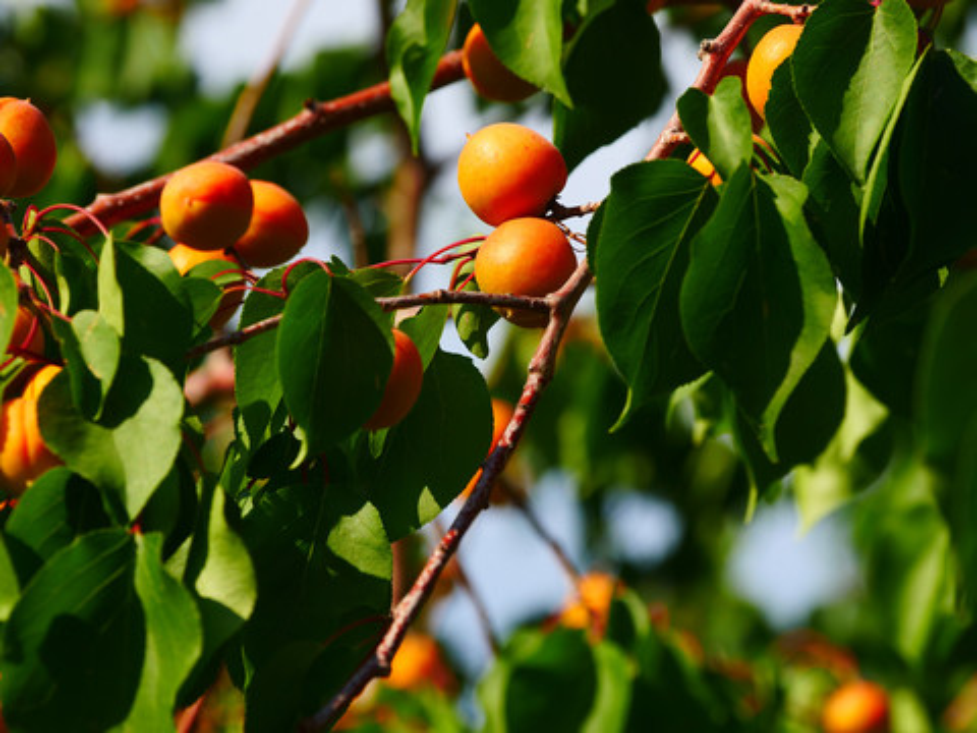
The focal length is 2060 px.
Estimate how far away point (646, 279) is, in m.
0.715
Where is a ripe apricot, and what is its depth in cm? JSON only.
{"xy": [509, 172], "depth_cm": 80.6}
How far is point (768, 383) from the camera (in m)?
0.697
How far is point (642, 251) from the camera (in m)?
0.714
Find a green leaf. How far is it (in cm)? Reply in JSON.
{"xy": [758, 296], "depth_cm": 69.7}
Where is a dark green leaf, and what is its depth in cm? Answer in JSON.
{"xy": [648, 273], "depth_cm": 71.5}
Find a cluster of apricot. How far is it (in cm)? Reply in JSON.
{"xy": [515, 214], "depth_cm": 81.9}
